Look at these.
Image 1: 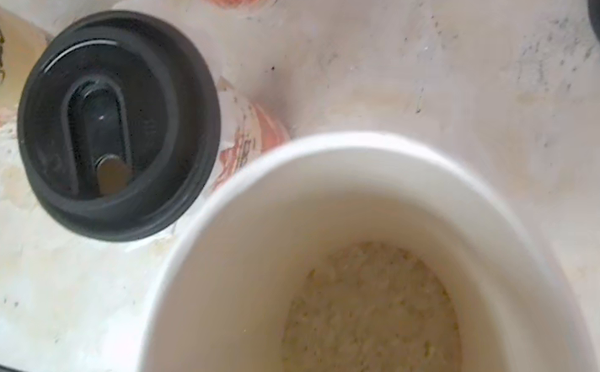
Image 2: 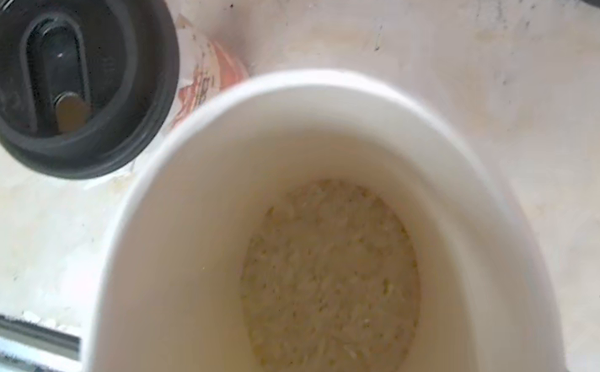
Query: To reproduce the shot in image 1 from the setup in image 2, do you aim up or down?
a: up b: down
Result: a
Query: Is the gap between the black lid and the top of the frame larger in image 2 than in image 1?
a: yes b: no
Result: b
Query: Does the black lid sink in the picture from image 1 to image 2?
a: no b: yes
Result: a
